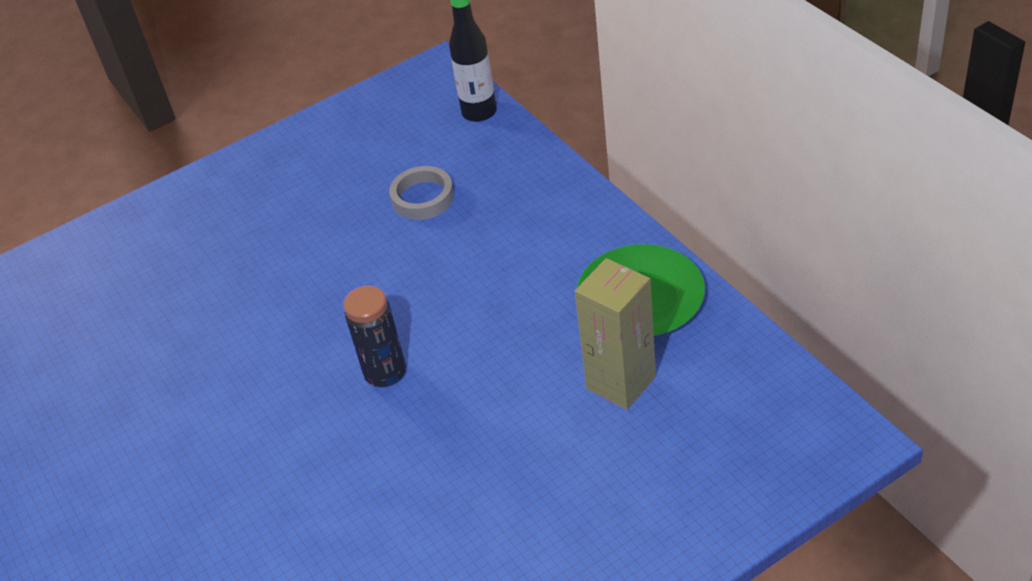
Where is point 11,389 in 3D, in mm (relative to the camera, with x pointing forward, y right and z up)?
(1854, -719, -141)

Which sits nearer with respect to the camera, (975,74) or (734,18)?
(734,18)

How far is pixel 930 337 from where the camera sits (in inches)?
81.41

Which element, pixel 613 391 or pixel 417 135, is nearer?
pixel 613 391

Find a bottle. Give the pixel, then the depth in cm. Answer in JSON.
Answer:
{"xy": [471, 64], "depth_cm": 206.7}

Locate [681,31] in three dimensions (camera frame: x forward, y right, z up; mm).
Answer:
(2266, 289, 451)

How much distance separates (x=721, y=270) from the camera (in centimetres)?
256.6

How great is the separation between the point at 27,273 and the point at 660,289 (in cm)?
98.0

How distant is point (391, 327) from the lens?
171.1 cm

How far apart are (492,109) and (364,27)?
5.489ft

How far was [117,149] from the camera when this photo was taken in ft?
11.318

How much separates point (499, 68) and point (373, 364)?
1.905m

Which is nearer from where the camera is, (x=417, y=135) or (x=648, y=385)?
(x=648, y=385)

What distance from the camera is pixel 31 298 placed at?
6.491 ft

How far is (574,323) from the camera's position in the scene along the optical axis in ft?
5.962

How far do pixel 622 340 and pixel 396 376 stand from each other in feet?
1.113

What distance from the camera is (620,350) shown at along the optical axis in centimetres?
161.8

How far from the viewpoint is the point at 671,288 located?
1837mm
